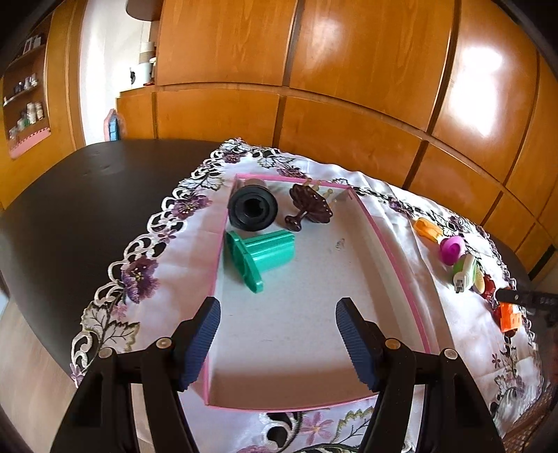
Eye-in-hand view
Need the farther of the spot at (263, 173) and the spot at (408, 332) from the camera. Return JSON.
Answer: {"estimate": "spot at (263, 173)"}
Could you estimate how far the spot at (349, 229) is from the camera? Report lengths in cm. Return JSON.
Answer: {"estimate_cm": 29.9}
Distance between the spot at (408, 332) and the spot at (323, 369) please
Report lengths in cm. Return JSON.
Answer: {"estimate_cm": 9.8}
